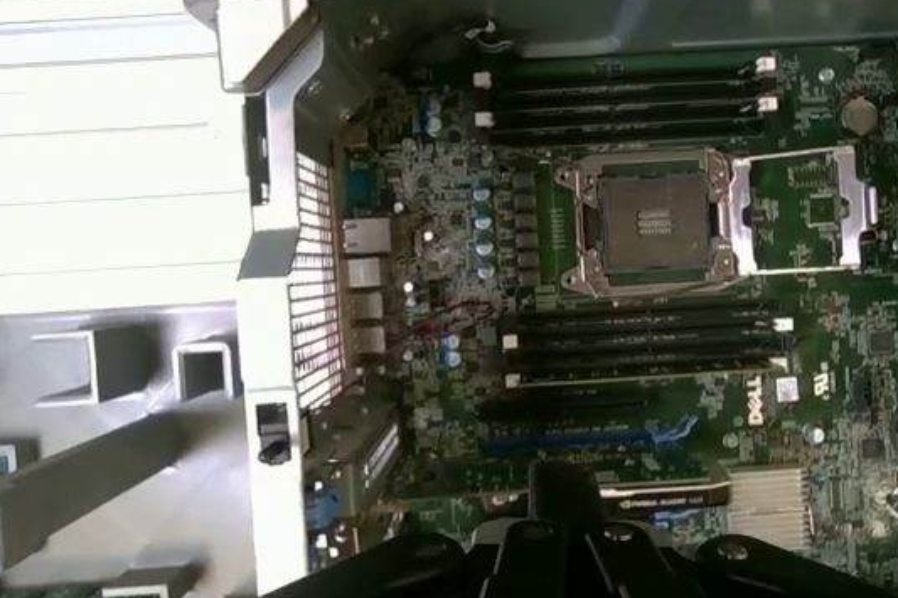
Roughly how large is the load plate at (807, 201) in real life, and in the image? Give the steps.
Actual size ≈ 6.6 cm
Edges: (798, 152), (807, 273)
Apparent size = √((807 − 798)² + (273 − 152)²) = 121 px
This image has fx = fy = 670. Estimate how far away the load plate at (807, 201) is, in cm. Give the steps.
Depth = focal length × actual size / apparent size = 670 × 6.6 / 121 = 36.5 cm
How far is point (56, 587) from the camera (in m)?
0.37
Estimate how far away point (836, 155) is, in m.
0.33
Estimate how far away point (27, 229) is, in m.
0.38
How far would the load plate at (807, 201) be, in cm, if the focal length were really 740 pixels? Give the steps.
Depth = focal length × actual size / apparent size = 740 × 6.6 / 121 = 40.4 cm
